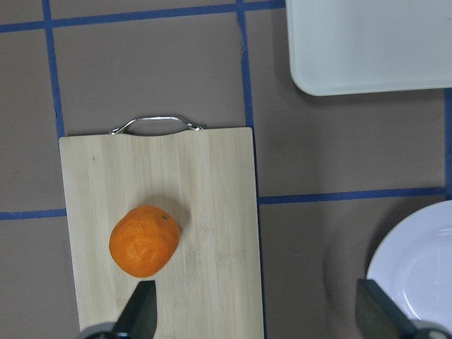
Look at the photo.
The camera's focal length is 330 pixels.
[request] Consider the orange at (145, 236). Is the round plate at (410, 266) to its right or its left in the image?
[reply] Right
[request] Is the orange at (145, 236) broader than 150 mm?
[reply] Nope
